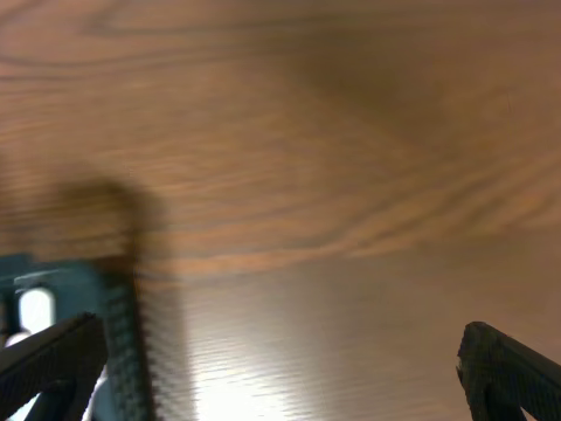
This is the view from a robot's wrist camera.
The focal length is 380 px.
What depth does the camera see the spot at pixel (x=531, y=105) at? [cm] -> 33.4
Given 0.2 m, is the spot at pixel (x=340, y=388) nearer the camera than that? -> no
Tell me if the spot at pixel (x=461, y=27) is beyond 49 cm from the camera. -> no
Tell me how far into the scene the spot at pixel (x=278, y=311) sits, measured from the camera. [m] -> 0.328
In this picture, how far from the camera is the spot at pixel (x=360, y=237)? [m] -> 0.330
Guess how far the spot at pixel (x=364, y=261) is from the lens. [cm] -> 32.9
